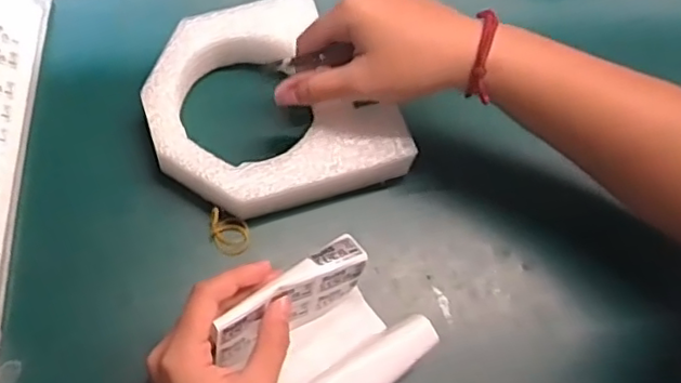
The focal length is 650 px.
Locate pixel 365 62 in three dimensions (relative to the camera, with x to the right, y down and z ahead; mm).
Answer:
(12, -77, 400)

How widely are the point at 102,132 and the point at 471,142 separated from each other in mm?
273

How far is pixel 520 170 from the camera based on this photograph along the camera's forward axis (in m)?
0.497

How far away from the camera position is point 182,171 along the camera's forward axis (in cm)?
41.8

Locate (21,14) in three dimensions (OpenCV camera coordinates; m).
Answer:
(-0.241, -0.135, 0.464)

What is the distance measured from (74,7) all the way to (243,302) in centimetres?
29.3

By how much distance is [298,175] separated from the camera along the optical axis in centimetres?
42.2

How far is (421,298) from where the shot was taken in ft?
1.445

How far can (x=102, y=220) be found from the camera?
43.2 centimetres

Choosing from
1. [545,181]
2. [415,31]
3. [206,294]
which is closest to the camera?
[206,294]

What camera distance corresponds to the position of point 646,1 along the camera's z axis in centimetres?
65.0

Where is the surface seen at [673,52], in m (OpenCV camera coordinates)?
(0.292, -0.123, 0.652)

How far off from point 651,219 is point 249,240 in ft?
0.813

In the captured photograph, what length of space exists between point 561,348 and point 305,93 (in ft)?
0.764

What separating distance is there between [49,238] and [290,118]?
196 millimetres

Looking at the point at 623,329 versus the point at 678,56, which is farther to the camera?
the point at 678,56

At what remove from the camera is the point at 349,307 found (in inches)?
16.81

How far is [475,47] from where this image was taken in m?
0.391

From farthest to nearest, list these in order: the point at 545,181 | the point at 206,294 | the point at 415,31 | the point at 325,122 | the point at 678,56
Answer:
the point at 678,56, the point at 545,181, the point at 325,122, the point at 415,31, the point at 206,294

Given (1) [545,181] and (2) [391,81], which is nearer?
(2) [391,81]

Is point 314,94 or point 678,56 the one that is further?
point 678,56

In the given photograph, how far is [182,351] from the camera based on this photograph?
32.9 cm

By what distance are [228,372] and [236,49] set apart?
9.26 inches
